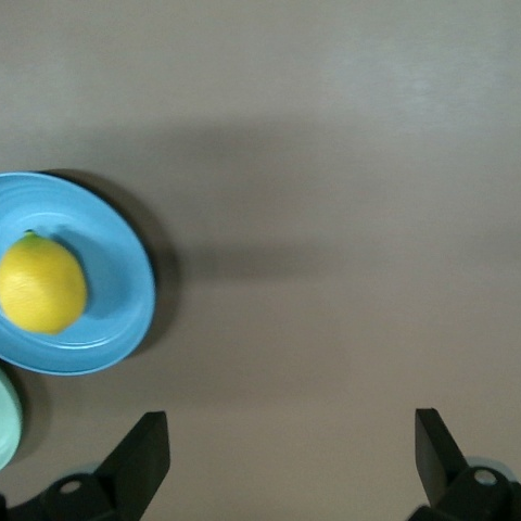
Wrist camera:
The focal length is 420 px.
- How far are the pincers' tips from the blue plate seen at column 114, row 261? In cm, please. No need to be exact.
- 29 cm
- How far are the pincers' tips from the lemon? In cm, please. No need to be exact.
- 28 cm
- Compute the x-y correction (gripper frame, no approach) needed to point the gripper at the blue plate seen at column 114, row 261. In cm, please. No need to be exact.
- left by 18 cm, then up by 4 cm
